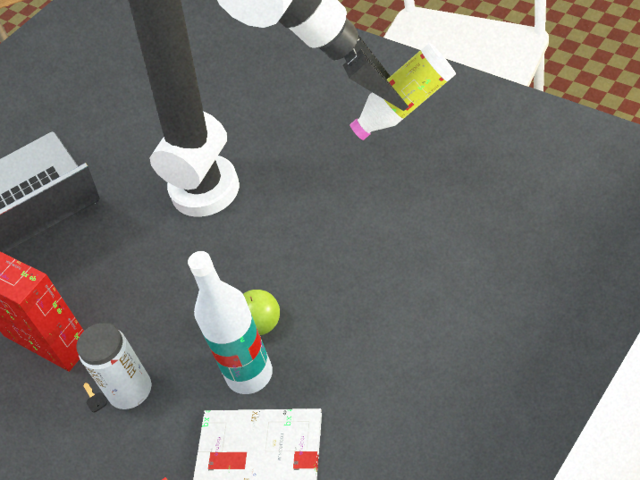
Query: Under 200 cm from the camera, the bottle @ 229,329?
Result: Yes
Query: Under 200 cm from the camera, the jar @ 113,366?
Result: Yes
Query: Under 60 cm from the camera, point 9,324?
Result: No
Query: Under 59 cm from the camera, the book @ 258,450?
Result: No
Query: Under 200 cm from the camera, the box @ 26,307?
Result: Yes
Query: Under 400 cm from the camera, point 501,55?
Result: Yes
